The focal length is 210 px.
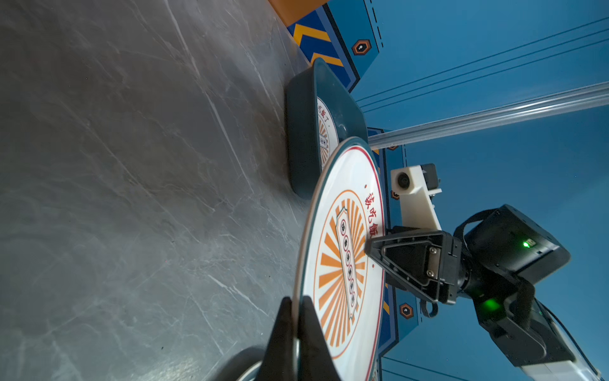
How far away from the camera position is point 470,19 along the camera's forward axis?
0.446m

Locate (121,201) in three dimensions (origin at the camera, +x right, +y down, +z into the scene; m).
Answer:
(-0.144, 0.011, 0.175)

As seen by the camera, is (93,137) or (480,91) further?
(480,91)

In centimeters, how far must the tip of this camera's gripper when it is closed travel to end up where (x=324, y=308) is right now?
4.3

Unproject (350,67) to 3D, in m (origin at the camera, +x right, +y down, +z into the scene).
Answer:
(0.144, -0.301, 0.574)

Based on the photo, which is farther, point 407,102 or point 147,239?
point 407,102

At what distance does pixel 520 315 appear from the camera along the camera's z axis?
0.231 metres

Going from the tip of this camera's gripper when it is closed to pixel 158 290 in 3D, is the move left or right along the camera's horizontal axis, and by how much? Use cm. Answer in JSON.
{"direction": "left", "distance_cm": 12.4}

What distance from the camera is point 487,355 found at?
0.624 m

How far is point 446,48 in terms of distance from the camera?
51.2 centimetres

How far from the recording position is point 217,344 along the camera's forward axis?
0.235 meters

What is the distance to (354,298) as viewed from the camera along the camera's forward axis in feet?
0.587

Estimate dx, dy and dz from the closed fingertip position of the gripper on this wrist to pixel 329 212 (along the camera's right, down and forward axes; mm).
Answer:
(21, -36, 41)

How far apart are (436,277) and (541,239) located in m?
0.116

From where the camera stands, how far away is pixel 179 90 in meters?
0.226

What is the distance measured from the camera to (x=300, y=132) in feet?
1.185

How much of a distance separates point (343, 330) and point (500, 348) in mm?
230

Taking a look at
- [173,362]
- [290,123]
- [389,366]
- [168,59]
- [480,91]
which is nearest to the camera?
[173,362]

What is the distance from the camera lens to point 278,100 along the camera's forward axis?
383 millimetres

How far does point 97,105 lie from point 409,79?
27.17 inches

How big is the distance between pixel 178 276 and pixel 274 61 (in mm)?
351

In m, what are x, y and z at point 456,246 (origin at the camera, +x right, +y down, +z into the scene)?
(0.167, 0.058, 0.223)

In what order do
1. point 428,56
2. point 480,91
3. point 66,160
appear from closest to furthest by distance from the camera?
point 66,160, point 428,56, point 480,91

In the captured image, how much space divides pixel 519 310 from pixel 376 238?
185 mm

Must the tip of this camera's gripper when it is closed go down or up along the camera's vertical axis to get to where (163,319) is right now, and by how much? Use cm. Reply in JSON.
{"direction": "down", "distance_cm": 6.2}

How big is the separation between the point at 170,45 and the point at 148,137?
0.100 m

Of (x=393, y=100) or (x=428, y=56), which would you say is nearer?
(x=428, y=56)
